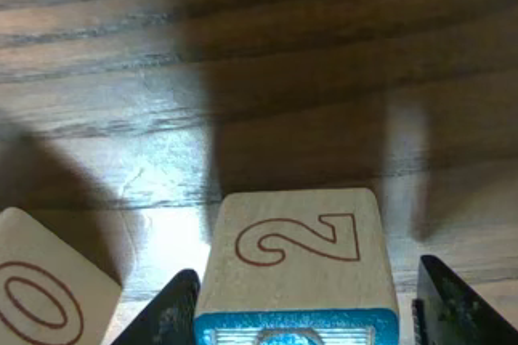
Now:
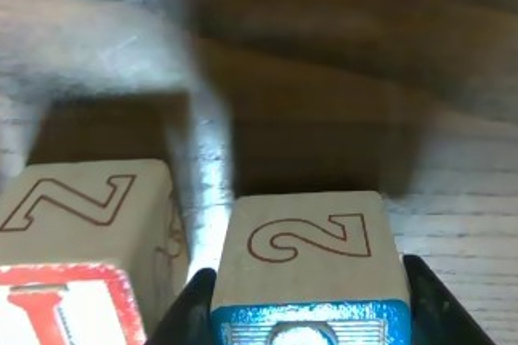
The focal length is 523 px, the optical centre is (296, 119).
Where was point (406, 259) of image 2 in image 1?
on the gripper
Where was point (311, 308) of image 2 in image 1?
moved
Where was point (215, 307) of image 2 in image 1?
on the gripper
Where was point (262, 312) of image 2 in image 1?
moved
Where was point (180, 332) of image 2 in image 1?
on the gripper
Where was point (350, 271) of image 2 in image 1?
moved
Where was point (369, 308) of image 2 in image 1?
moved
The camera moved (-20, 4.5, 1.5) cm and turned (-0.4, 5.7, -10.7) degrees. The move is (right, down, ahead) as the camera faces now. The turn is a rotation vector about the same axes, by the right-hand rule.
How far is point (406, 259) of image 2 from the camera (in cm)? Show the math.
Match in image 1: it moves with the camera, so can't triangulate
Depth by eye: about 9.3 cm
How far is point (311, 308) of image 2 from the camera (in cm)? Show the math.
Match in image 1: it moved, so can't triangulate
Depth by eye: about 7.6 cm
